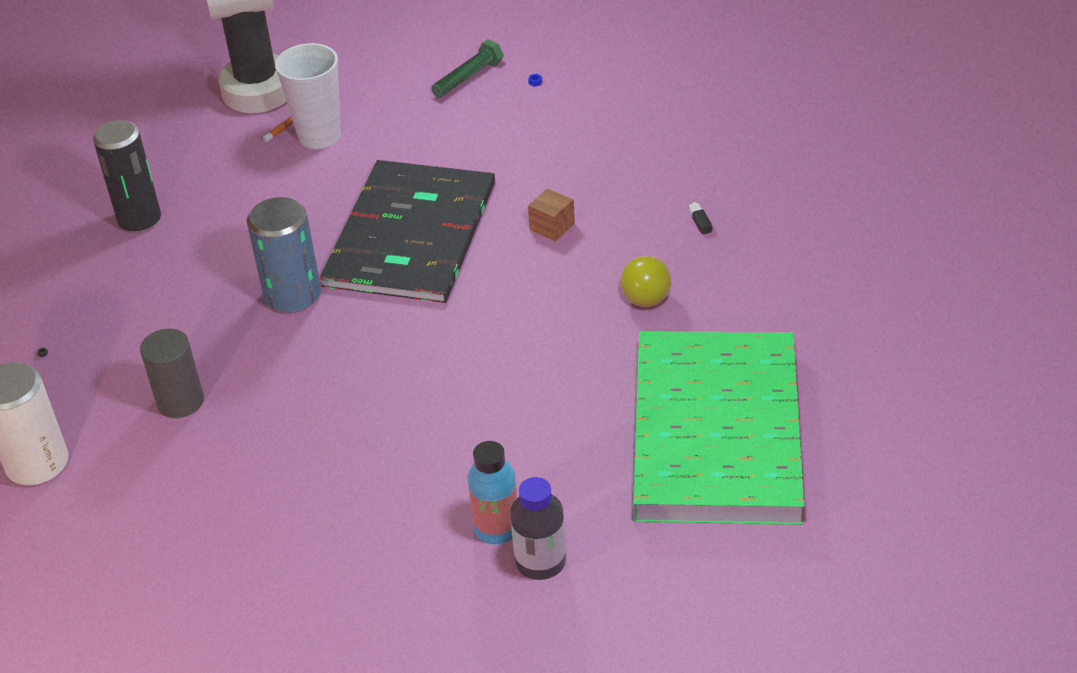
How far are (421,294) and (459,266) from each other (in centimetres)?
6.4

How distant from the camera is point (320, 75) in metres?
2.049

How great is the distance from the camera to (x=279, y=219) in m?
1.846

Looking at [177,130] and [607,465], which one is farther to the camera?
[177,130]

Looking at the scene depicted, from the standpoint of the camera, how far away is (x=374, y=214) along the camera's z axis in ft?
6.607

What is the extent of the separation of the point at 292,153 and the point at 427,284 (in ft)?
1.071

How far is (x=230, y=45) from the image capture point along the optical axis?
2149mm

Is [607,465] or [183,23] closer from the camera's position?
[607,465]

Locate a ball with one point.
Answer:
(645, 281)

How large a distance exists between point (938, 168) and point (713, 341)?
0.428 meters

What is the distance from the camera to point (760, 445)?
5.584 ft

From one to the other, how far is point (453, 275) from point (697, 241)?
0.287 metres

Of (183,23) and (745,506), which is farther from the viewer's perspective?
(183,23)

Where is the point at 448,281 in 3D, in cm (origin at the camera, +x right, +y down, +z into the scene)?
(-10.2, -6.3, 192.2)

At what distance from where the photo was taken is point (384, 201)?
2030 millimetres

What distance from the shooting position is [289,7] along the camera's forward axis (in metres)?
2.365

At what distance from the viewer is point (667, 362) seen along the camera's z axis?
1.793 metres

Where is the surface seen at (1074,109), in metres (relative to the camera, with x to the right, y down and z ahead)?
(0.668, -0.283, 2.111)

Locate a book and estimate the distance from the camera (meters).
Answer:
[717,429], 1.721 meters
